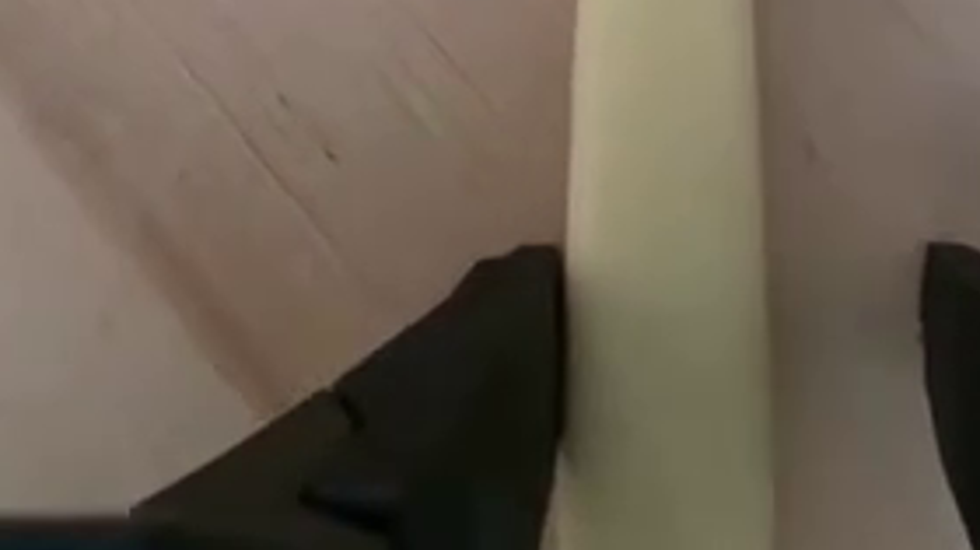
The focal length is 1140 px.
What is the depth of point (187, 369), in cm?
11.1
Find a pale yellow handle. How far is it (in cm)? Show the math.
Position in the image: (663, 383)
Edge pixels: (572, 98), (757, 98)
Size in the image = 757 - 572 = 185 px
Real size ≈ 1.6 cm
Depth = focal length × real size / size in the image = 1140 × 1.6 / 185 = 9.9 cm
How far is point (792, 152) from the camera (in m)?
0.106
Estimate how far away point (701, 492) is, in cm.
9.5
